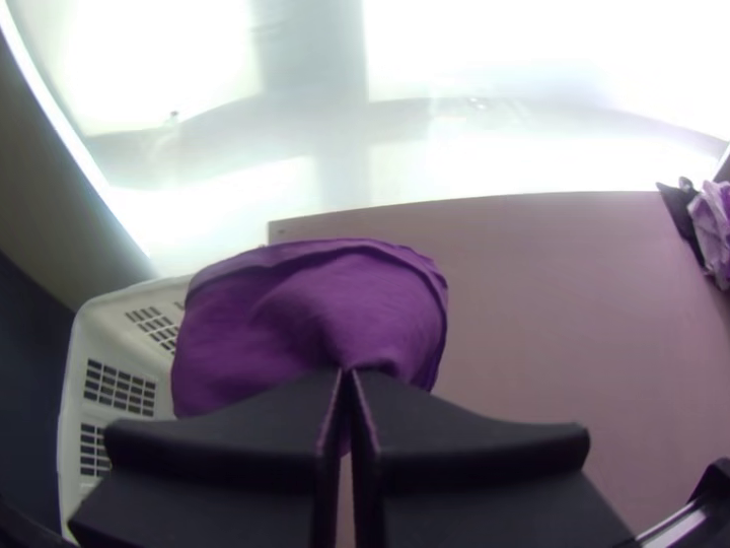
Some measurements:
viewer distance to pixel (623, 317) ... 465 millimeters.
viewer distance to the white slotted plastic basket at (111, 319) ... 534 millimeters.
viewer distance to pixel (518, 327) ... 466 millimeters.
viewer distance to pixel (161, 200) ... 640 millimeters.
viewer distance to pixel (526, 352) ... 445 millimeters.
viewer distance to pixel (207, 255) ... 795 millimeters.
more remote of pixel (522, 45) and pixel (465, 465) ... Pixel (522, 45).
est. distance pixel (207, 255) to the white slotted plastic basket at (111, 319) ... 308 millimeters.
